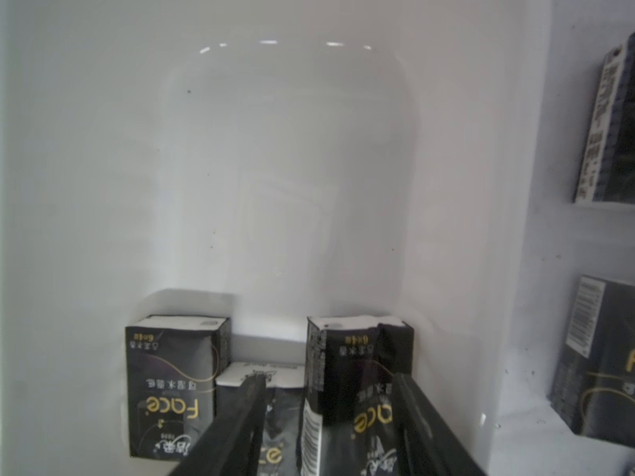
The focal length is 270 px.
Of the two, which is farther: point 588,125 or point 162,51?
point 162,51

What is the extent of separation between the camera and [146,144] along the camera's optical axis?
0.151 metres

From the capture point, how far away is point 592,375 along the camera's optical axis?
0.343ft

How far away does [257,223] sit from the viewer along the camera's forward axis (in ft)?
0.469

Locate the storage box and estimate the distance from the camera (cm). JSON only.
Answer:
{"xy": [287, 165], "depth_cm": 13.9}

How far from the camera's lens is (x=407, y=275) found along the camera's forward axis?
0.133 meters

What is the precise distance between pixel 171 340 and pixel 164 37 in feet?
0.477

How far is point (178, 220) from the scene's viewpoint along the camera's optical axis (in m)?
0.151

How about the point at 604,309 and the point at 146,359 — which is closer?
the point at 604,309

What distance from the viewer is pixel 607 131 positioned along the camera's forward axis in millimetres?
104

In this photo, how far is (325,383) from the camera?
4.38 inches

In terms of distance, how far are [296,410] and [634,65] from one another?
0.191 m

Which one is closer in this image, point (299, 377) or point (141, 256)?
point (299, 377)

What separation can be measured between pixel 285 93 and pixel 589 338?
0.174 m

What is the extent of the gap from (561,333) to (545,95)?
0.106 meters

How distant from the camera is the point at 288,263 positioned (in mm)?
141

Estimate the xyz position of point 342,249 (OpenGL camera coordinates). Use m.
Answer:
(0.013, -0.006, -0.137)

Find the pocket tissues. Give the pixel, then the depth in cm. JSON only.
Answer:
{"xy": [172, 371], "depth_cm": 13.0}

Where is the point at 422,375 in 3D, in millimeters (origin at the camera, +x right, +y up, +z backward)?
(55, -66, -136)
